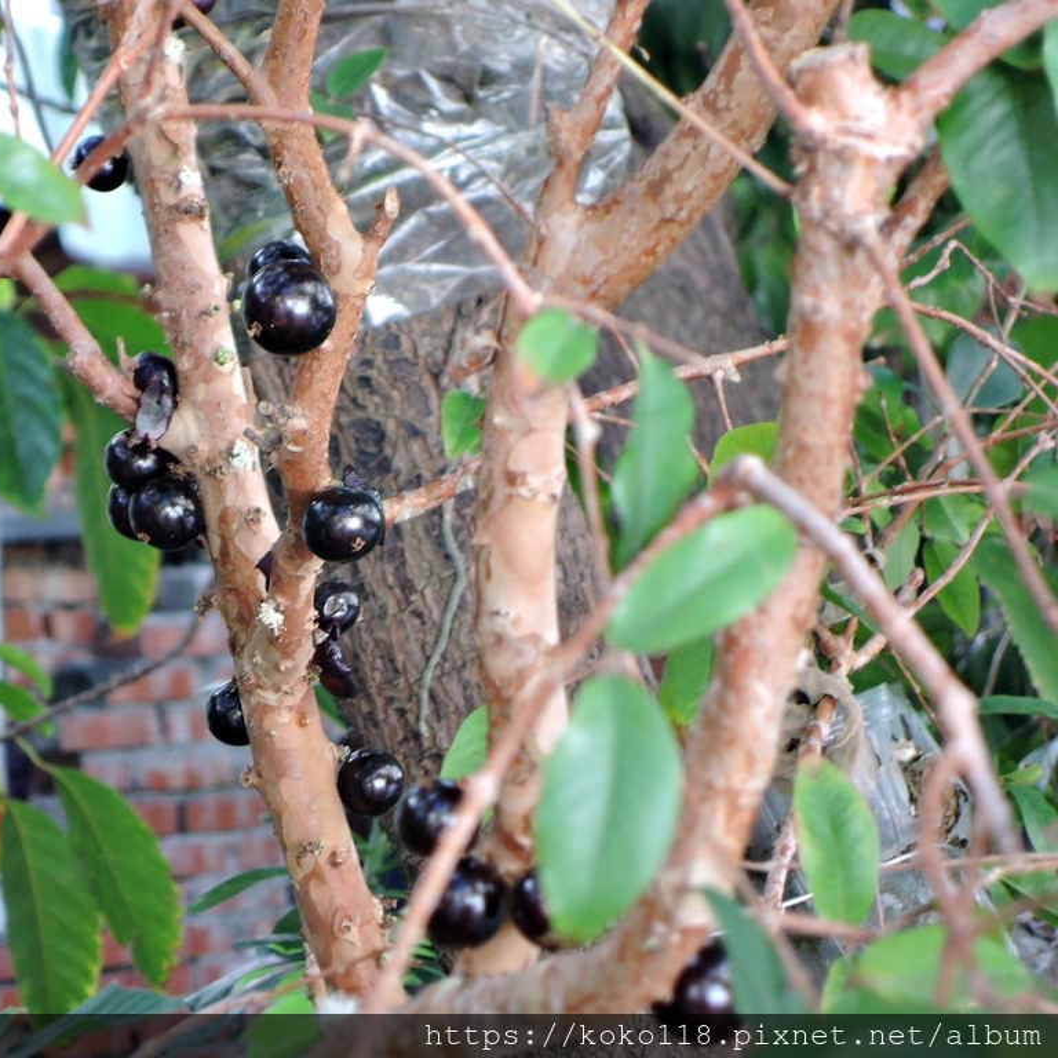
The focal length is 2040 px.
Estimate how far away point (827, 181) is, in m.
0.447
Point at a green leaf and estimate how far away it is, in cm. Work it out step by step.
Position in the image: (605, 806)
Edges: (580, 938), (628, 682)
Apparent size = √((628 - 580)² + (938 - 682)²) = 260 px
True size ≈ 5.0 cm
Distance from the camera = focal length × true size / apparent size = 2040 × 5.0 / 260 = 39.2 cm
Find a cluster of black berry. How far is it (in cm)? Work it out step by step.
Position in the image: (152, 469)
Edges: (143, 353), (160, 548)
Apparent size = √((160 - 143)² + (548 - 353)²) = 196 px
True size ≈ 5.6 cm
Distance from the camera = focal length × true size / apparent size = 2040 × 5.6 / 196 = 58.3 cm
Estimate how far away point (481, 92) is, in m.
0.841
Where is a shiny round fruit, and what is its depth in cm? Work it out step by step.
Position in the image: (288, 307)
Edges: (274, 262), (302, 353)
Apparent size = √((302 - 274)² + (353 - 262)²) = 95 px
True size ≈ 2.5 cm
Distance from the camera = focal length × true size / apparent size = 2040 × 2.5 / 95 = 53.7 cm
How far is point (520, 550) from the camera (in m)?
0.481
